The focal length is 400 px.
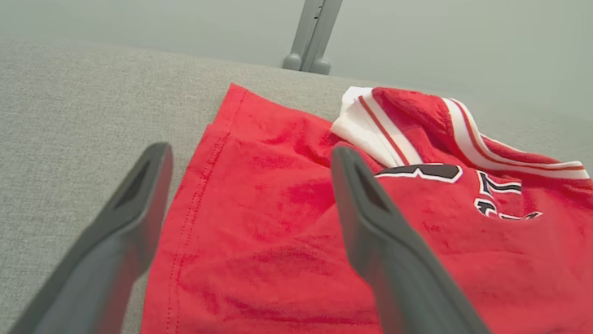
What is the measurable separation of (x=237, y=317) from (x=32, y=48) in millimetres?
365

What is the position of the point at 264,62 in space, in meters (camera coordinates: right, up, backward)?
(-0.072, 0.236, -0.879)

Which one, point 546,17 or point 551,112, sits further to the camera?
point 546,17

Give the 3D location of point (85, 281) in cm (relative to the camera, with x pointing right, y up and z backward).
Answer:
(-3.5, -1.9, -6.3)

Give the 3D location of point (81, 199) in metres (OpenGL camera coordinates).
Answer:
(-0.141, -0.023, -0.247)

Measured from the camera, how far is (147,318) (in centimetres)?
19.1

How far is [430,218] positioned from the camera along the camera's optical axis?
284 mm

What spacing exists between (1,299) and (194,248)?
0.343ft

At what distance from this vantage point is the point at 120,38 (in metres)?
0.765

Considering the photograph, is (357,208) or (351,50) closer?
(357,208)

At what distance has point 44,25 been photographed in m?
0.711

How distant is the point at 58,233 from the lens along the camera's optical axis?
0.740 ft

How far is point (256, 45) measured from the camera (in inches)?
33.44

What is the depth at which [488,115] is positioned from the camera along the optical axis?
55.5 cm

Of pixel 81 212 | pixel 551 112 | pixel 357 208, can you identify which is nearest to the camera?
pixel 357 208

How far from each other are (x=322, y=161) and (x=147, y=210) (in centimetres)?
26.5

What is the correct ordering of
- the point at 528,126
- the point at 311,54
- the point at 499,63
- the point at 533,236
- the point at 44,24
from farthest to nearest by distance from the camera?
1. the point at 499,63
2. the point at 311,54
3. the point at 44,24
4. the point at 528,126
5. the point at 533,236

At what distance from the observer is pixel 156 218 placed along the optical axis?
0.084 metres

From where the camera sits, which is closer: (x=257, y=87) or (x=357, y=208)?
(x=357, y=208)

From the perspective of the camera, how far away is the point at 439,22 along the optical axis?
2.955ft

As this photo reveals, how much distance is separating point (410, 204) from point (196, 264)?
150 mm

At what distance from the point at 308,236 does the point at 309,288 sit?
2.9 cm

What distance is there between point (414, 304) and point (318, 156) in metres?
0.270
